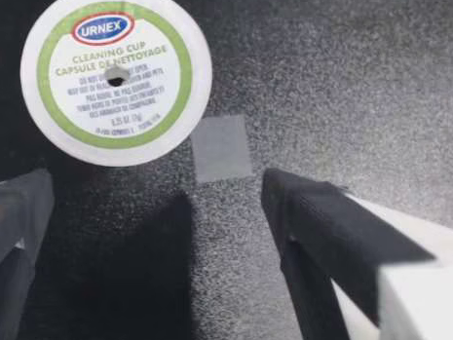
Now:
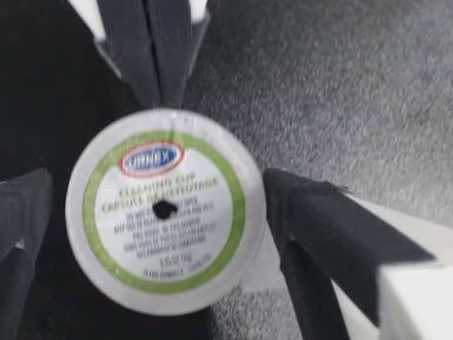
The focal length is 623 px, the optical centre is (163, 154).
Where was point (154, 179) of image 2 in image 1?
[106, 47]
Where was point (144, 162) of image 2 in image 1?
[96, 31]
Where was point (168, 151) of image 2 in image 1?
[119, 21]
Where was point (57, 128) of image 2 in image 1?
[20, 28]
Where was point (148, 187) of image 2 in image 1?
[100, 54]
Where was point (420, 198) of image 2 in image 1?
[369, 100]
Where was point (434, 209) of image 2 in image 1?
[383, 112]
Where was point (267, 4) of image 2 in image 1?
out of view
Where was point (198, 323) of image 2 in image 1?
[155, 215]
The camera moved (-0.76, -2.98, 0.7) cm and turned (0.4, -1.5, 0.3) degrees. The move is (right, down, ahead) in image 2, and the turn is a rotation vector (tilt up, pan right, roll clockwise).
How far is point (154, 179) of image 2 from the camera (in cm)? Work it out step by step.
In image 1: (106, 47)
Lens distortion: small
With the camera's turn undone = (106, 47) rotated by (-0.4, 1.5, -0.3) degrees = (122, 52)
Parallax in y = 52 - 179 = -127 px
Pixels from centre = 52 - 154 = -102 px
Depth = (focal length · move down - pixels from centre · move ahead) / parallax = (623 · (-2.98) - (-102) · 0.7) / (-127) = (-1856.54 - (-71.4)) / (-127) = -1785.14 / (-127) = 14.1 cm
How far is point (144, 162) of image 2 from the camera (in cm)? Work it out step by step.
In image 1: (96, 31)
Lens distortion: small
With the camera's turn undone = (96, 31) rotated by (-0.4, 1.5, -0.3) degrees = (112, 36)
Parallax in y = 36 - 162 = -126 px
Pixels from centre = 36 - 154 = -118 px
Depth = (focal length · move down - pixels from centre · move ahead) / parallax = (623 · (-2.98) - (-118) · 0.7) / (-126) = (-1856.54 - (-82.6)) / (-126) = -1773.94 / (-126) = 14.1 cm
